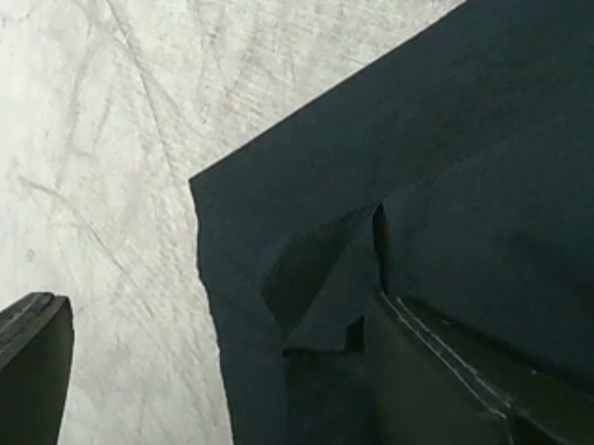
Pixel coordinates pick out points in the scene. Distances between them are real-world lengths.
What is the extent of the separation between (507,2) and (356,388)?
8.3cm

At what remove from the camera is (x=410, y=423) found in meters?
0.124

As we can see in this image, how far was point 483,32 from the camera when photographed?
0.486 ft

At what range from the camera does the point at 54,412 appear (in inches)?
5.34

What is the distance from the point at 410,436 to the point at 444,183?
0.044 metres

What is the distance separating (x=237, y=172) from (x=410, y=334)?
0.102 meters

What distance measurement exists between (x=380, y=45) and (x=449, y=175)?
0.051 metres

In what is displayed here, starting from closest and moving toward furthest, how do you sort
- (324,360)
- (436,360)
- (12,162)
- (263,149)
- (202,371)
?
1. (436,360)
2. (324,360)
3. (263,149)
4. (202,371)
5. (12,162)

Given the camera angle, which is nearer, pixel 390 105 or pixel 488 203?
pixel 488 203

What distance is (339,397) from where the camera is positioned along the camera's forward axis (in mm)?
159

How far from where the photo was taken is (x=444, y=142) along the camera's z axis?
0.154 metres

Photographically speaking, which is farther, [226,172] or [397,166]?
[226,172]

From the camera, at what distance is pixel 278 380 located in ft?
0.624

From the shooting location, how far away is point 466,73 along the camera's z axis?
5.94 inches

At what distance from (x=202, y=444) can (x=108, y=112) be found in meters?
0.133

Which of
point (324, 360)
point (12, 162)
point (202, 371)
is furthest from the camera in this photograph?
point (12, 162)

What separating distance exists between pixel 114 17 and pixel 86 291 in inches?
4.35

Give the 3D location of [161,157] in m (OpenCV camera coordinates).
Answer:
(-0.047, -0.023, 0.250)

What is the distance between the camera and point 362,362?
156mm

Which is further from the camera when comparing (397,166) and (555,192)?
(397,166)

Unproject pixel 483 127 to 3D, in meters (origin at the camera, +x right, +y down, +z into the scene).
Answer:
(0.036, -0.019, 0.147)

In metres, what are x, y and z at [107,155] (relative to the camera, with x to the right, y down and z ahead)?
(-0.075, -0.026, 0.282)

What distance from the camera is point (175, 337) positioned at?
0.239m
